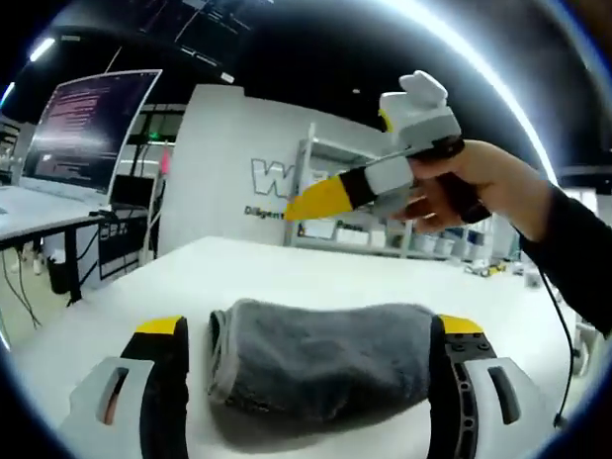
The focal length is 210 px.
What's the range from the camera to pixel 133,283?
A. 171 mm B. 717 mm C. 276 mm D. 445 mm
C
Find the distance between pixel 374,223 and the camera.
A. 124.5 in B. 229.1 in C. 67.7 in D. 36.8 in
A
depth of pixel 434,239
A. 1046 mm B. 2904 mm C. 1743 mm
B
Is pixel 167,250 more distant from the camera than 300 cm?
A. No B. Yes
A
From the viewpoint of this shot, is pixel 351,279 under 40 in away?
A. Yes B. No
A
